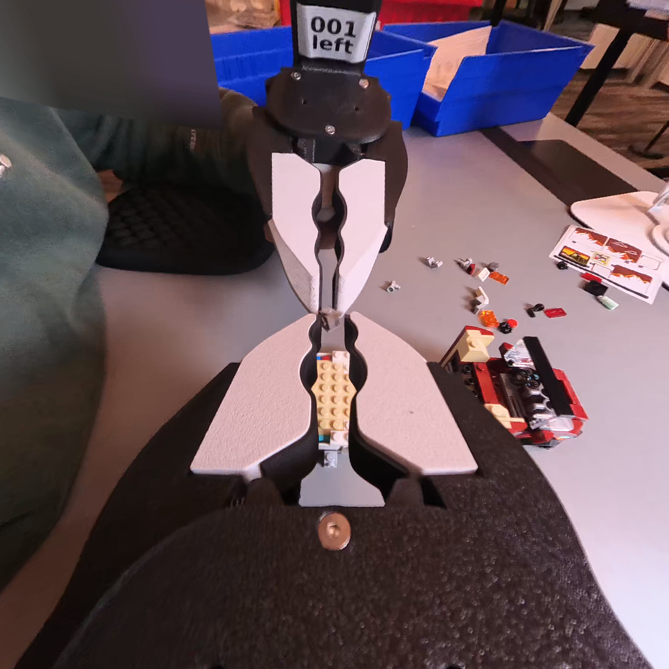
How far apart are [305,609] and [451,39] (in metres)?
0.81

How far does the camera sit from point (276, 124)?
0.16 meters

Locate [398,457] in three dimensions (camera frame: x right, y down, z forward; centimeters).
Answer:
(1.5, 2.9, 6.6)

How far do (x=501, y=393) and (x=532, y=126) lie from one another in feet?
1.97

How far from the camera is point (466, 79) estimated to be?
40.9cm

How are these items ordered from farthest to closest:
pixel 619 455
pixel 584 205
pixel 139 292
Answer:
pixel 584 205 > pixel 139 292 > pixel 619 455

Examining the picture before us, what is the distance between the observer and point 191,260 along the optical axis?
258 millimetres

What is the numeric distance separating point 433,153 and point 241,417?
1.670 feet

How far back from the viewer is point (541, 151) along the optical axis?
0.46 metres

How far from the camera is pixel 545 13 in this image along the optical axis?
2.43 meters

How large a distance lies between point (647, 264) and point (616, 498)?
0.26 metres

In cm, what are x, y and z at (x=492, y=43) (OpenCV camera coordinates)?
(32.9, -60.6, 58.4)

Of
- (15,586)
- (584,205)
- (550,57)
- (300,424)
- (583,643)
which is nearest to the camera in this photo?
(583,643)

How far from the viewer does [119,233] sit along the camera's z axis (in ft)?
0.87

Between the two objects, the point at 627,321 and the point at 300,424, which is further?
the point at 627,321

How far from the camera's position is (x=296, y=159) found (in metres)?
0.16

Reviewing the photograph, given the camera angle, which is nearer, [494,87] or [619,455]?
[619,455]

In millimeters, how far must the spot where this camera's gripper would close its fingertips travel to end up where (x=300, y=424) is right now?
78

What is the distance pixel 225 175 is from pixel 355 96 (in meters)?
0.18

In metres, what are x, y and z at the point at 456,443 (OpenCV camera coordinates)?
(0.030, 0.027, 0.069)

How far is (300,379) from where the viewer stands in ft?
0.29

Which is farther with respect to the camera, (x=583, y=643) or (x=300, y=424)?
(x=300, y=424)

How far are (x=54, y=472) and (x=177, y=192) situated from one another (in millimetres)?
280

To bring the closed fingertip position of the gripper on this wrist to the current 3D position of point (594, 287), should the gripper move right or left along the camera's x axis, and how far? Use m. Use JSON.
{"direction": "right", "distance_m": 0.256}

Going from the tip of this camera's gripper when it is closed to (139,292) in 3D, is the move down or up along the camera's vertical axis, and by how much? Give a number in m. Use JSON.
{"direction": "up", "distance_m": 0.029}

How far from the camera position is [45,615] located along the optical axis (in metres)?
0.13

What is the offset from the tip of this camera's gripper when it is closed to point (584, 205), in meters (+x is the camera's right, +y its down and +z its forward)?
(0.323, -0.159, 0.219)
